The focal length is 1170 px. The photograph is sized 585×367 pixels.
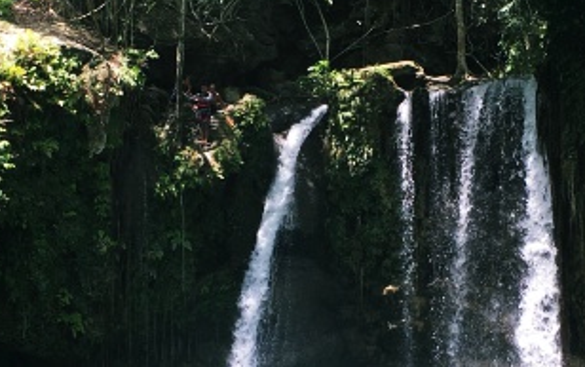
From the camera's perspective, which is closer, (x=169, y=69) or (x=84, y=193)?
(x=84, y=193)

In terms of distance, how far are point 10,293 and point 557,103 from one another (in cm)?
972

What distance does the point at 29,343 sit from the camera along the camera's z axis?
1965 cm

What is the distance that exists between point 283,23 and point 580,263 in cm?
977

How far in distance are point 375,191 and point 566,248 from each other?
12.0 feet

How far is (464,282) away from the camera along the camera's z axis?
20.7 meters

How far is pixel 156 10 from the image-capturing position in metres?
24.2

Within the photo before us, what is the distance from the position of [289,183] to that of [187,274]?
2.57 m

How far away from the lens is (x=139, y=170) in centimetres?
2111

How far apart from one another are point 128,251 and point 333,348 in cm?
417

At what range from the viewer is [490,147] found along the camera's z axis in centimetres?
2078

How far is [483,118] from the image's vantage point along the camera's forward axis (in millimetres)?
20882

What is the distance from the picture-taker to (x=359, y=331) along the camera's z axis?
70.5 ft

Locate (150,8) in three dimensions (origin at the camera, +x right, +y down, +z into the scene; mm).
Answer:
(-2903, -3579, 24211)

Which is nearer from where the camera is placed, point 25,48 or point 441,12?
point 25,48

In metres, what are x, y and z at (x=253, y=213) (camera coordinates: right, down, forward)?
(-0.73, 0.57, 21.77)

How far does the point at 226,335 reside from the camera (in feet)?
69.8

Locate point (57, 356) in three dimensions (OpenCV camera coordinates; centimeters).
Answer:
(-411, 303, 2041)

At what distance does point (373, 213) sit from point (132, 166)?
4.45 metres

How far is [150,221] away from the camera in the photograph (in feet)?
68.9
